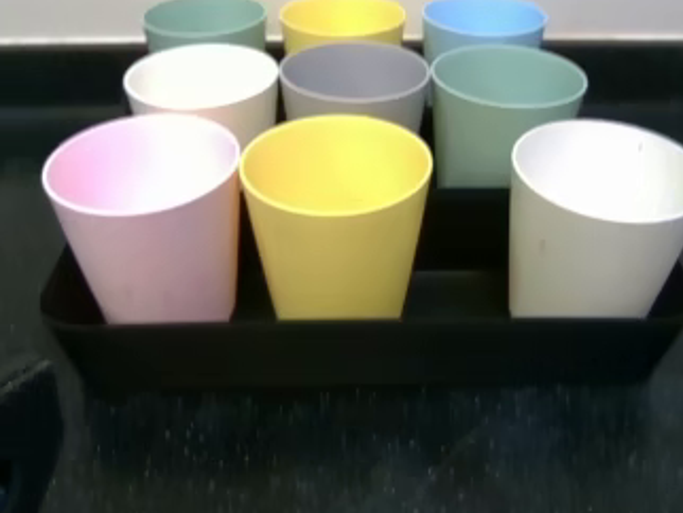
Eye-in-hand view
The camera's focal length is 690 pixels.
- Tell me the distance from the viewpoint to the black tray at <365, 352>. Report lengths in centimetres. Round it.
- approx. 27 centimetres
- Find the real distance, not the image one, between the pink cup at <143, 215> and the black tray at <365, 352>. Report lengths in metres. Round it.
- approx. 0.10 metres
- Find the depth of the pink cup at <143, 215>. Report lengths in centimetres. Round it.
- approx. 24 centimetres
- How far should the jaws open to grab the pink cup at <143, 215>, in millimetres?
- approx. 65 millimetres
